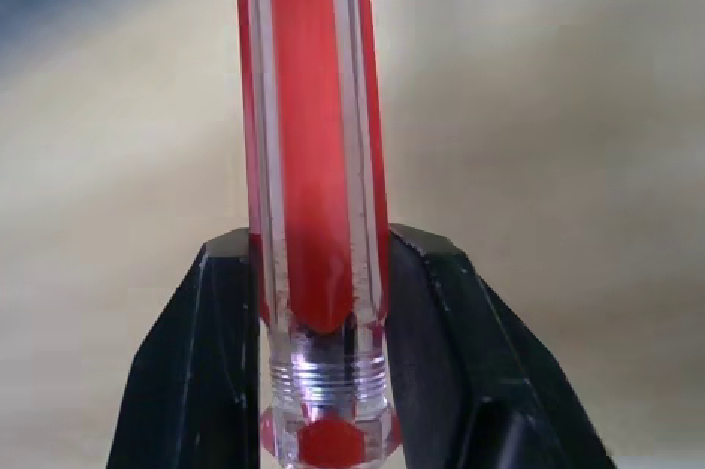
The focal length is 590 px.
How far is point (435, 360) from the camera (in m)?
0.072
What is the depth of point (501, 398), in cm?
6.3
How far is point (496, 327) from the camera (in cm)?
7.0
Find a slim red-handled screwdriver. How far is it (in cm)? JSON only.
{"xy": [311, 193], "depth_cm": 9.1}
